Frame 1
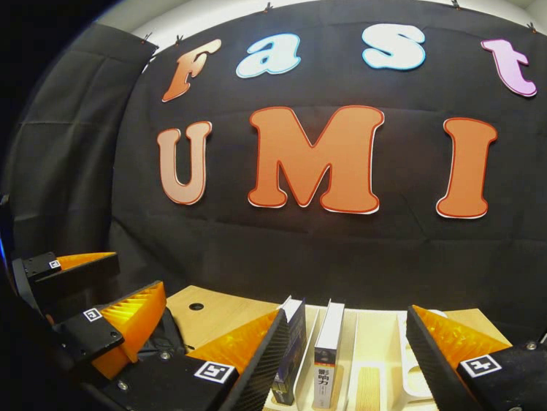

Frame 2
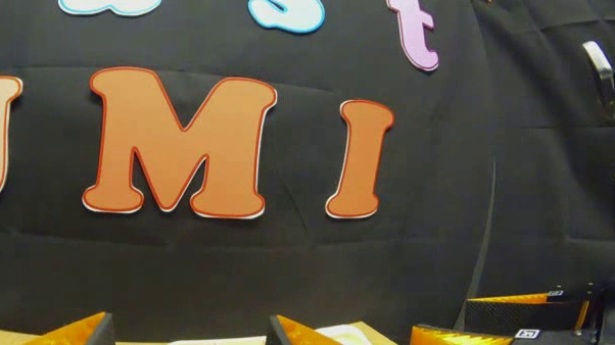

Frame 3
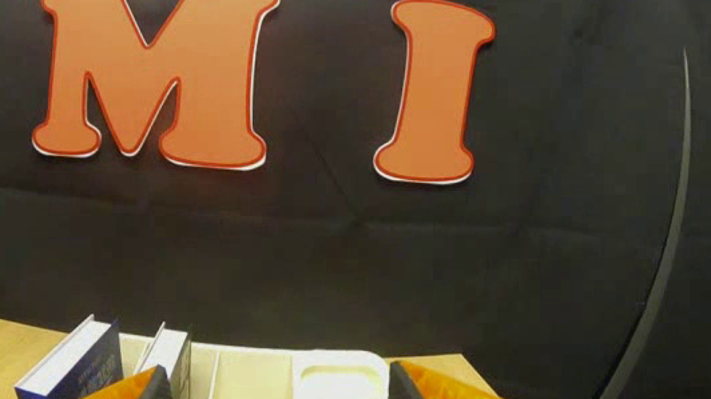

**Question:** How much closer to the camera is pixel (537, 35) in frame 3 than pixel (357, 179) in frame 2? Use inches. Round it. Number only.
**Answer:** 8

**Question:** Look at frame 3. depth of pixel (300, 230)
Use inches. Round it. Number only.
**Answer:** 24

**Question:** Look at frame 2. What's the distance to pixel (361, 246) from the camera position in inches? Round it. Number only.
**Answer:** 33

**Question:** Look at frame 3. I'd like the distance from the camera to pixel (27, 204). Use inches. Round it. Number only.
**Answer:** 21

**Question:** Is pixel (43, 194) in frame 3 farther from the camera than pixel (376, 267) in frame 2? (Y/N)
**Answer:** N.

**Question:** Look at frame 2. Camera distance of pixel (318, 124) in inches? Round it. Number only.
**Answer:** 29

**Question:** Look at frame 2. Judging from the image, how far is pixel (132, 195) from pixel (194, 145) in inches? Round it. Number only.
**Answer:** 7

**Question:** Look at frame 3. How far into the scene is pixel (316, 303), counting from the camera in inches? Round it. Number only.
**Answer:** 26

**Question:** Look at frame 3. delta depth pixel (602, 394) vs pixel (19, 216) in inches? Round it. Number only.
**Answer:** 13

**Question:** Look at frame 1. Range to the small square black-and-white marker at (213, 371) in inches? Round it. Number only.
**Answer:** 3

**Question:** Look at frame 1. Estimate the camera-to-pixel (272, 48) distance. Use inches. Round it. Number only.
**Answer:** 23

